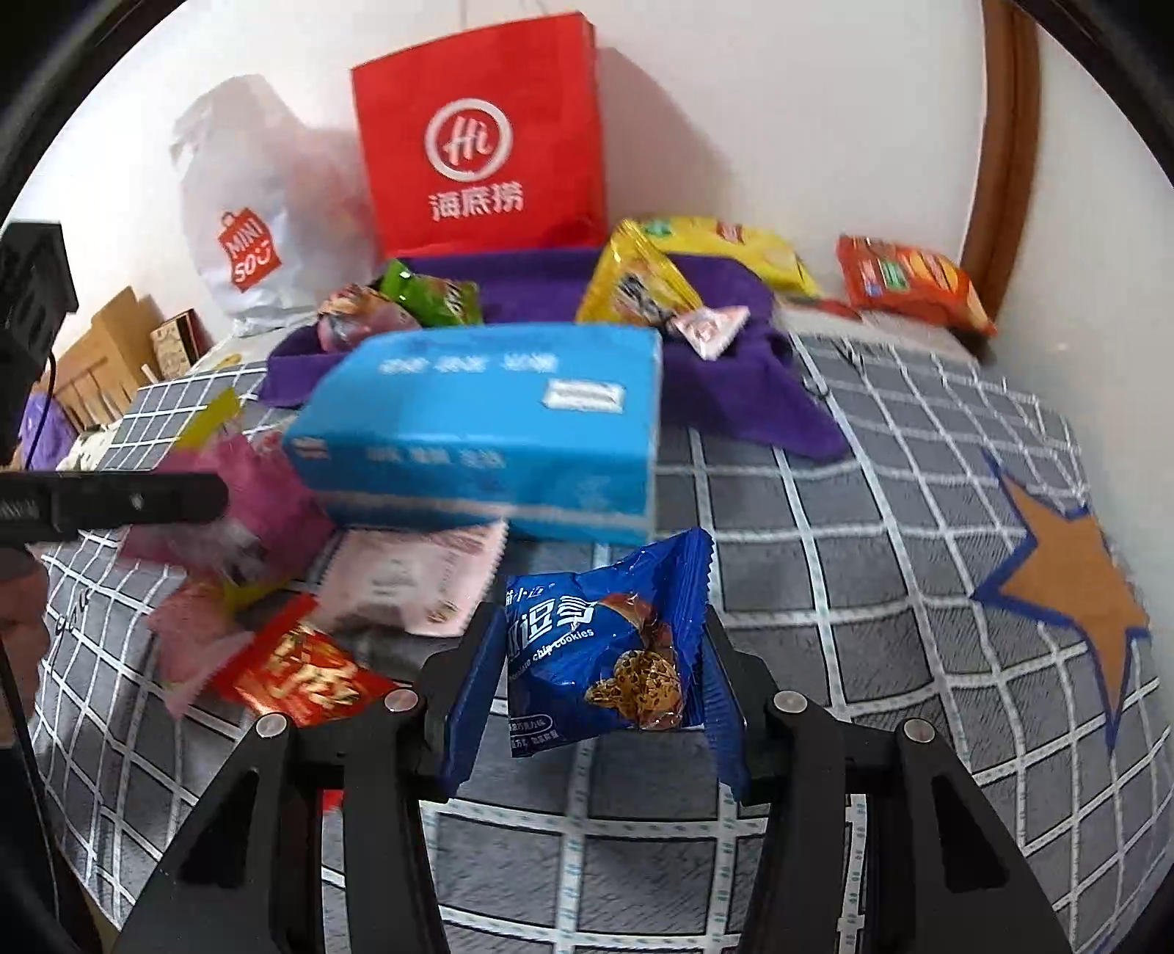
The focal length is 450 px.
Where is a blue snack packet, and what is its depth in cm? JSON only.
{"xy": [605, 643], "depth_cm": 10.4}
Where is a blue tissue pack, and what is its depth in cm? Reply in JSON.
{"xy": [532, 425], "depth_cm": 14.5}
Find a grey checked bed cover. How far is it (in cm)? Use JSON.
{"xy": [845, 571], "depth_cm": 16.2}
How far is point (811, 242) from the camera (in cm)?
42.0
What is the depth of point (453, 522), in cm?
18.0
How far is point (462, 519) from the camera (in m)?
0.177
